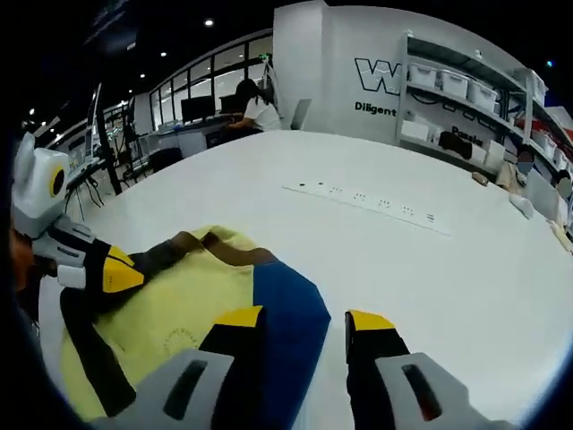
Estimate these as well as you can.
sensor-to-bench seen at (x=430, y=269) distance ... 17 centimeters
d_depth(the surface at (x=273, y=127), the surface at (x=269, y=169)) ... 129 centimeters
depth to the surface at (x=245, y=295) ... 15 centimeters
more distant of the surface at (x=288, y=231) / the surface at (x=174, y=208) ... the surface at (x=174, y=208)
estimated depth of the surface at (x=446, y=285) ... 15 centimeters
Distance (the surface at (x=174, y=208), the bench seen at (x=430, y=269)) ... 39 centimeters
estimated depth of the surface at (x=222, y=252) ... 19 centimeters
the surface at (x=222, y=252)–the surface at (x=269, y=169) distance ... 27 centimeters
